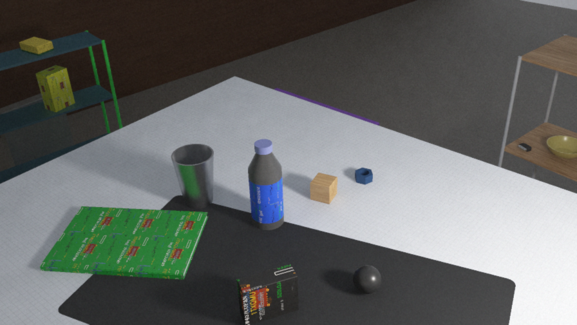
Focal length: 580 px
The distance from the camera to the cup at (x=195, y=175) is 1039 millimetres.
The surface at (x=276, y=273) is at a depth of 836 millimetres.
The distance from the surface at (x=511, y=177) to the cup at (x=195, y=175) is 612 millimetres.
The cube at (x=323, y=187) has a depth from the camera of 1074 millimetres.
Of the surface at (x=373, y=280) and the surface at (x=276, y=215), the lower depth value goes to the surface at (x=373, y=280).
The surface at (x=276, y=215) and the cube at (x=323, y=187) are 111 millimetres apart.
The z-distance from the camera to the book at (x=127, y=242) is 996 millimetres.
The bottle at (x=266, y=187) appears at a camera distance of 981 millimetres.
